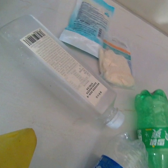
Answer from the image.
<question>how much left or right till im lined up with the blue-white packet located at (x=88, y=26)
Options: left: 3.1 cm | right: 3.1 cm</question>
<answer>left: 3.1 cm</answer>
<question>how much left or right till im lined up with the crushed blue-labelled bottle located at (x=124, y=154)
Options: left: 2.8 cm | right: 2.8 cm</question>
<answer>right: 2.8 cm</answer>
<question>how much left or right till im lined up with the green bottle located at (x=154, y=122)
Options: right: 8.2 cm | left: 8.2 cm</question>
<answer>right: 8.2 cm</answer>
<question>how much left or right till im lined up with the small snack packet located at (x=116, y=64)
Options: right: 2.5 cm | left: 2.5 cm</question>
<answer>right: 2.5 cm</answer>
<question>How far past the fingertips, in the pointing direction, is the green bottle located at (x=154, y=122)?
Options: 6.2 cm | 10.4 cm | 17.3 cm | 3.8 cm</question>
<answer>10.4 cm</answer>
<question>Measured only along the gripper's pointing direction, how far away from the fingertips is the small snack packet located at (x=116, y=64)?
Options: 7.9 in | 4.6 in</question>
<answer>7.9 in</answer>
